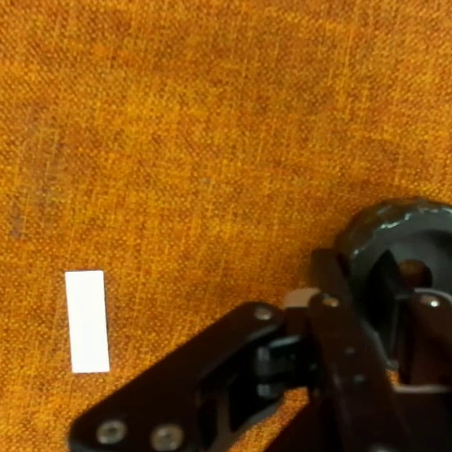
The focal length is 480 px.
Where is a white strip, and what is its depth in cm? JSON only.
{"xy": [85, 282], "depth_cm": 17.6}
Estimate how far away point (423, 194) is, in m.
0.184
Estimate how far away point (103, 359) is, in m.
0.179
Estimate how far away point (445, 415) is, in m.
0.090
